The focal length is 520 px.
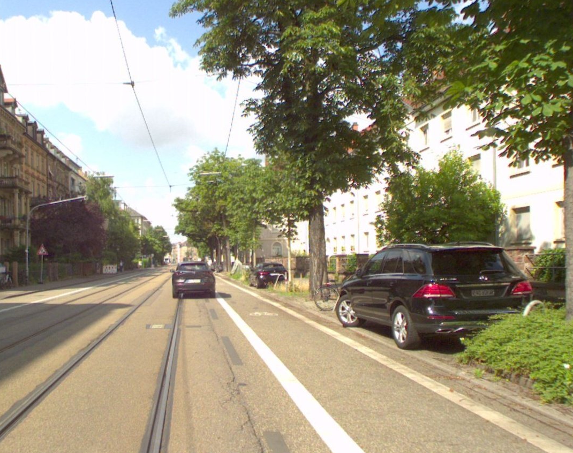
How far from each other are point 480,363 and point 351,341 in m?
2.66

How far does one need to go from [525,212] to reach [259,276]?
40.6ft

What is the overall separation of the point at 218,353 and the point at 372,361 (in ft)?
7.72

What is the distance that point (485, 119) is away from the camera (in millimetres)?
8184

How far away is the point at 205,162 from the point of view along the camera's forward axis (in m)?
58.3

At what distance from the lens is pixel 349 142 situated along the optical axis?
18.6 metres

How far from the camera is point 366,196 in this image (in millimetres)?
45523

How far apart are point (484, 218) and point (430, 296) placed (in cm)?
1800

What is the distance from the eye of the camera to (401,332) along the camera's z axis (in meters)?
9.44

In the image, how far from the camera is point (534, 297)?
7949 millimetres

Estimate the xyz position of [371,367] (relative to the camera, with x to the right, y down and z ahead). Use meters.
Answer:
(1.12, 1.97, 7.64)

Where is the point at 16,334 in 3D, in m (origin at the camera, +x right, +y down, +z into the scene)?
(-5.68, 2.24, 9.89)

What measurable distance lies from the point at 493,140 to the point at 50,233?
4746 cm

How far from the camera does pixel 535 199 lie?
969 inches

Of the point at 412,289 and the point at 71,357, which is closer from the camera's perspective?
the point at 71,357

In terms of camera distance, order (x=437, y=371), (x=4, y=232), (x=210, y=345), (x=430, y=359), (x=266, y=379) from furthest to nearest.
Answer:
1. (x=4, y=232)
2. (x=210, y=345)
3. (x=430, y=359)
4. (x=437, y=371)
5. (x=266, y=379)

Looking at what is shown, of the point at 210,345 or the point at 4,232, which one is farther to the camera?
the point at 4,232

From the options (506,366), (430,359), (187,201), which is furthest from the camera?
(187,201)

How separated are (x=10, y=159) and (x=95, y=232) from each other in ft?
34.8

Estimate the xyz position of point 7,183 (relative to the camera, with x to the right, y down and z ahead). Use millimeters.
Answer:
(-25325, -3946, 43192)

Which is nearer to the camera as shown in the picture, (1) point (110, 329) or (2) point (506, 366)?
(2) point (506, 366)

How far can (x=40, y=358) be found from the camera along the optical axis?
7397 mm

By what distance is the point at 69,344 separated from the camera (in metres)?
8.85
